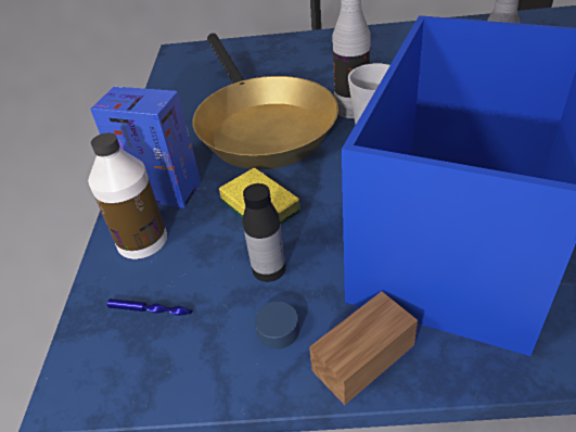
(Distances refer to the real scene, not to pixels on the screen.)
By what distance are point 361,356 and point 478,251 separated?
149 millimetres

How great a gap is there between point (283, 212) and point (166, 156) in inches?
6.84

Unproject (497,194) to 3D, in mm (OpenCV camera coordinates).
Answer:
(171, -17, 423)

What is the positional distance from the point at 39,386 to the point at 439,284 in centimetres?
43.5

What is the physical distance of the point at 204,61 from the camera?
1.10 m

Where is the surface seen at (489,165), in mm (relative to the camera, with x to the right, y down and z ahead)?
(291, -73, 746)

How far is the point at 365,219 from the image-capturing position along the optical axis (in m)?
0.50

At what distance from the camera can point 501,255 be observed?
46.5cm

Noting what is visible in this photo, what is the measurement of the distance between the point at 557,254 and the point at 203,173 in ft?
1.73

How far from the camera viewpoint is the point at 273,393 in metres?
0.53

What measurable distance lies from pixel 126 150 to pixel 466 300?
1.549 ft

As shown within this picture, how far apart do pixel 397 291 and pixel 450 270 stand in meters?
0.07

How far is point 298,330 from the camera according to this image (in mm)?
580

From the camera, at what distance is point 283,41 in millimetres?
1134

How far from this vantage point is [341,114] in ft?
2.92

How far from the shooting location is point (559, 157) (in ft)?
1.93

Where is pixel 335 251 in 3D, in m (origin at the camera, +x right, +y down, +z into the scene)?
(0.061, 0.045, 0.667)

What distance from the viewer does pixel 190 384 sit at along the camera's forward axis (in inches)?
21.58
